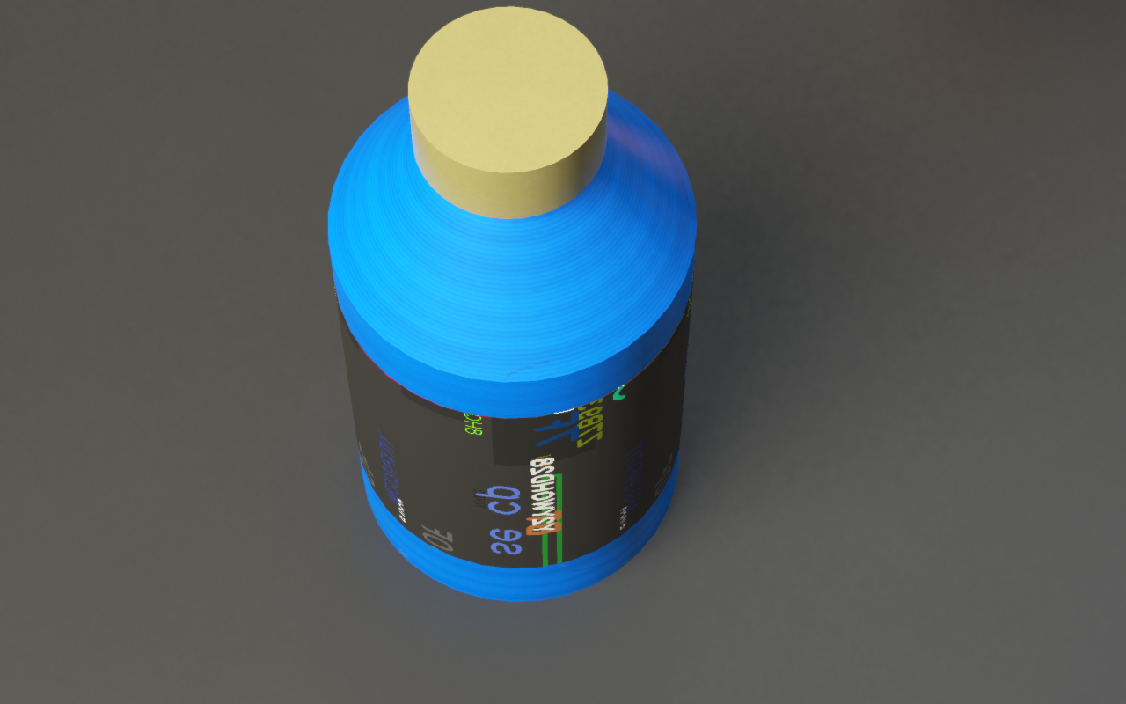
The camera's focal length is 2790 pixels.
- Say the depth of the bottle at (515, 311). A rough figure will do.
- 43 centimetres
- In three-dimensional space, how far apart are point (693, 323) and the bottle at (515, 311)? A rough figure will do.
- 11 centimetres
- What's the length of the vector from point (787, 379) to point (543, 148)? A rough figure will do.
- 13 centimetres
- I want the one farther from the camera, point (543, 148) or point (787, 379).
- point (787, 379)
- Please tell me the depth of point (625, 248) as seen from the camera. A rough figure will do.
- 43 centimetres
